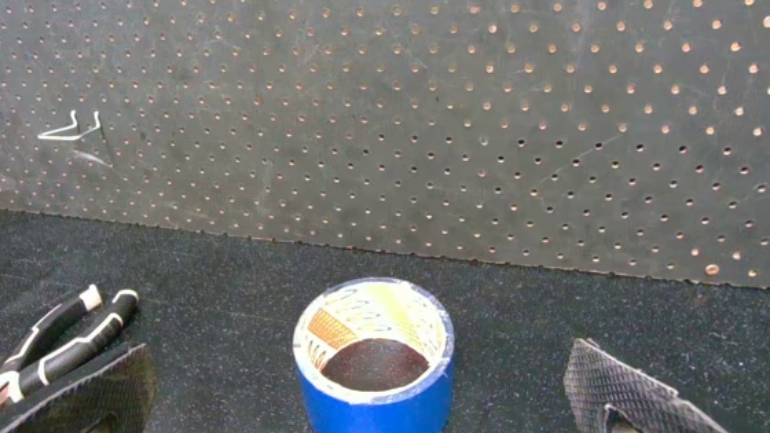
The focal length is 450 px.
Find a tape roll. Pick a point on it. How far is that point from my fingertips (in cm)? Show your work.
Where the fingertips would meet: at (362, 349), depth ≈ 9.9 cm
Tape roll: at (392, 419), depth ≈ 21.9 cm
Forward = object depth − fingertip depth = 21.9 − 9.9 = 12.0 cm
Right of the fingertips ≈ 1.5 cm
Down from the fingertips ≈ 7.2 cm
Total distance = √(forward² + right² + down²) = √(12.0² + 1.5² + 7.2²) = 14.1 cm
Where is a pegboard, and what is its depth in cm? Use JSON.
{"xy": [538, 117], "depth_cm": 31.7}
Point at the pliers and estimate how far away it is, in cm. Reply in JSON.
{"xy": [30, 370], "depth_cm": 30.2}
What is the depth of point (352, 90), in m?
0.343
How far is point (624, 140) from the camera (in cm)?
30.8
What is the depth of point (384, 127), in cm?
35.0
